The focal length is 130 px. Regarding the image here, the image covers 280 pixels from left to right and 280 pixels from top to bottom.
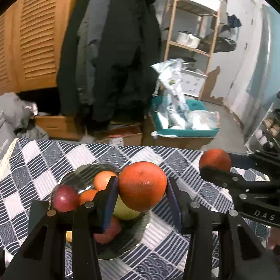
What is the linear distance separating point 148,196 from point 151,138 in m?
0.56

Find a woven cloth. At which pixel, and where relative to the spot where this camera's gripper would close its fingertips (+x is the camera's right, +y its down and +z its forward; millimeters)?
[41, 163], offset (-323, 33, 209)

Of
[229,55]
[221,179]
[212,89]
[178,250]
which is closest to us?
[221,179]

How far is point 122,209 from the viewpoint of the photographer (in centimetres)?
24.7

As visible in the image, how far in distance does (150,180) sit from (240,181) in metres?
0.09

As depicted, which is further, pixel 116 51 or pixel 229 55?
pixel 229 55

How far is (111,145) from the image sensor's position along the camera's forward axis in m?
0.41

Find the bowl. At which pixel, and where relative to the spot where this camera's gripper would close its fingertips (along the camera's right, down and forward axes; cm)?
(82, 172), offset (-16.4, 5.0, 21.0)

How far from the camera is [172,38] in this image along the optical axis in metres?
0.68

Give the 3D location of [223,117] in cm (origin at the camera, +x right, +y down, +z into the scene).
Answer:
(110.3, -30.5, 148.0)

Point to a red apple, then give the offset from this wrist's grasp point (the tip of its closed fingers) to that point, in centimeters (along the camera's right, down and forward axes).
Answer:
(65, 198), offset (-16.1, 8.3, 10.2)

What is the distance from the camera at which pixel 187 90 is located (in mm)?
761

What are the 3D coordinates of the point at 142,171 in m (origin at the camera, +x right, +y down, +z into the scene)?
(0.002, 0.026, 0.107)

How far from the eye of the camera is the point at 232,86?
148.3cm

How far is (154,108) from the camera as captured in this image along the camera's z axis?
2.086ft

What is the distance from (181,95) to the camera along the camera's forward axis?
26.76 inches

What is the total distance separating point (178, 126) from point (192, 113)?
0.11 m

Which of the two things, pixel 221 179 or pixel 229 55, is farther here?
pixel 229 55

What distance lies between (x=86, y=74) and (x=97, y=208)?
1.765 ft

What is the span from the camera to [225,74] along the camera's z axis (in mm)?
1368
